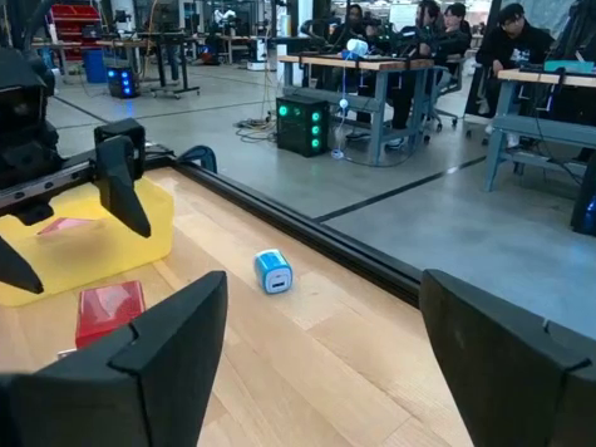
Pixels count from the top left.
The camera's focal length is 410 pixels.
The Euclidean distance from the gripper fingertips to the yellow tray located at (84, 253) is 14.3 inches.
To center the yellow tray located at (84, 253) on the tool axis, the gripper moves 8.5 inches to the left and 4.6 inches down.
